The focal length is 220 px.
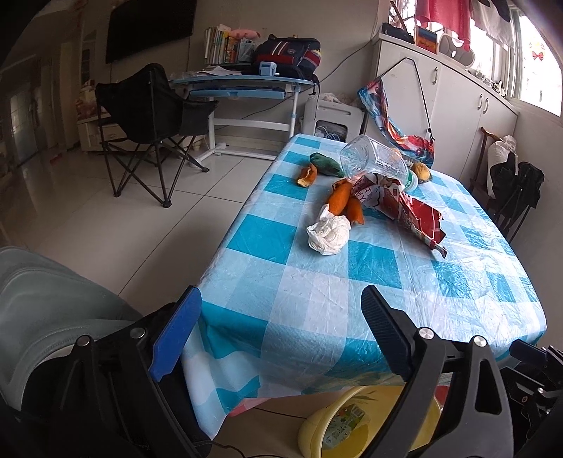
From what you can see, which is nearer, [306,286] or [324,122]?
[306,286]

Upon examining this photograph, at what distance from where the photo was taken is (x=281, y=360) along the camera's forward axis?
0.476 feet

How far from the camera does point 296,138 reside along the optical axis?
47.6cm

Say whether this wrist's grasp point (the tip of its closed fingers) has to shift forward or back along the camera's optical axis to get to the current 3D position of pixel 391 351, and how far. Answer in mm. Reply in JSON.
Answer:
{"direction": "back", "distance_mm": 61}

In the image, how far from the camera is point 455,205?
33.3 centimetres

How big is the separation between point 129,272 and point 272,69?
1.06 metres

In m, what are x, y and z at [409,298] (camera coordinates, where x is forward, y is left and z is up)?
(0.161, -0.115, -0.062)

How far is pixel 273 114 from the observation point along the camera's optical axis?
1363 mm

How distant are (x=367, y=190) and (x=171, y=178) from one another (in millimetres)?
1193

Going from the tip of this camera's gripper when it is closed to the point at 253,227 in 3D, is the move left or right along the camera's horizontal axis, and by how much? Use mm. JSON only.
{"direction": "left", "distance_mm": 27}

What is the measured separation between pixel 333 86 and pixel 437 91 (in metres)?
0.70

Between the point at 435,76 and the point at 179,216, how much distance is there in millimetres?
1609

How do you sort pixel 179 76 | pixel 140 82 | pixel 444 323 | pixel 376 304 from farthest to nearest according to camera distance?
pixel 179 76 > pixel 140 82 > pixel 444 323 > pixel 376 304

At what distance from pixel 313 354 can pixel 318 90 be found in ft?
4.20

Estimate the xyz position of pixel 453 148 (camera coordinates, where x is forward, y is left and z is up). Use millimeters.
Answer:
(1015, -1135, 527)

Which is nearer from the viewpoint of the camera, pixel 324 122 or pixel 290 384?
pixel 290 384

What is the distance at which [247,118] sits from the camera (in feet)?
4.64

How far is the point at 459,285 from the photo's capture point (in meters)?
0.17

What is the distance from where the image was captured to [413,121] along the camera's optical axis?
1.01 m

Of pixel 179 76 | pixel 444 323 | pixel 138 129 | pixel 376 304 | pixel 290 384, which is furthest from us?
pixel 179 76

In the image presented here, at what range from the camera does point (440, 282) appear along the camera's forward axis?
0.18 metres

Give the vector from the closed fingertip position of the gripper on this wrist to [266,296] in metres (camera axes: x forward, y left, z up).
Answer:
(0.024, 0.010, -0.015)

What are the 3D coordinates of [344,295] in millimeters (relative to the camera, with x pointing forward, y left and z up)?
(162, -51, -53)

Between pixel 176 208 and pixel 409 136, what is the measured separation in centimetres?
135.3

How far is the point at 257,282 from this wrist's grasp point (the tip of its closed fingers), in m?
0.04

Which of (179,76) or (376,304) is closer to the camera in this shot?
(376,304)

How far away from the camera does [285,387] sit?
0.20 meters
